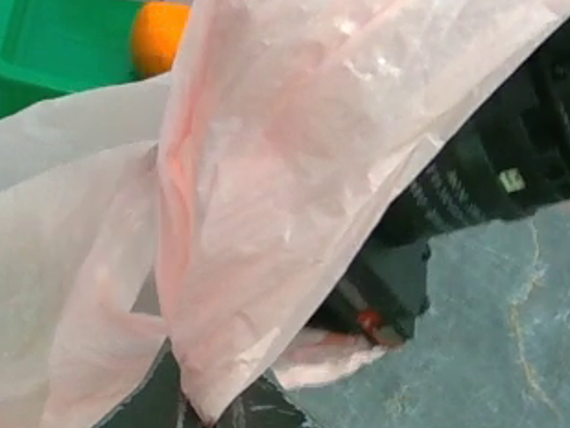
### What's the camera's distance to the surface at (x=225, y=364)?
Approximately 10.5 centimetres.

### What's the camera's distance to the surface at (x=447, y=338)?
Approximately 51.2 centimetres.

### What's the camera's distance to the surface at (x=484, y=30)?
Approximately 10.0 centimetres.

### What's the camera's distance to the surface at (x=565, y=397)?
Approximately 51.6 centimetres.

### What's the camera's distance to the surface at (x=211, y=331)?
Approximately 10.4 centimetres.

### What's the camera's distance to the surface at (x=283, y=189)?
Approximately 10.2 centimetres.

